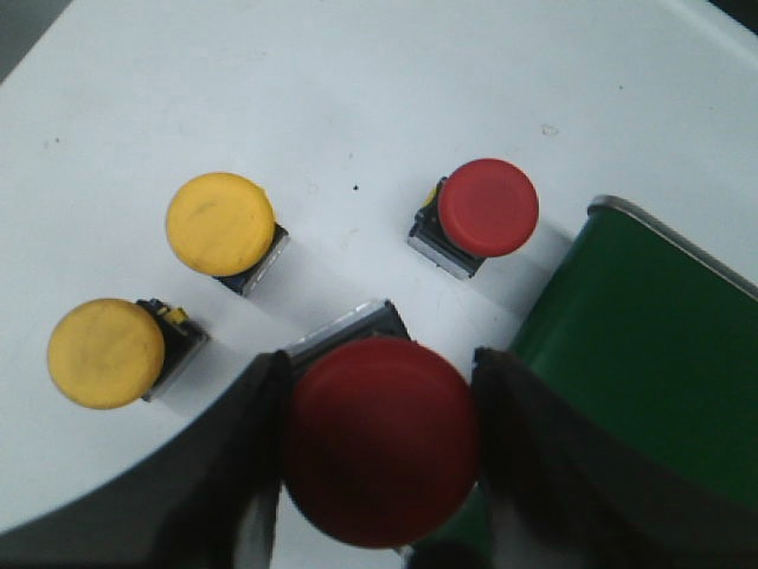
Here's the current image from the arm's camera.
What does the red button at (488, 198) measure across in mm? Around 38mm, I'd say.
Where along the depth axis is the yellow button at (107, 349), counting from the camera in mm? It's roughly 201mm from the lens.
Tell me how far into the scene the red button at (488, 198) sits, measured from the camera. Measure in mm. It's roughly 221mm from the lens.
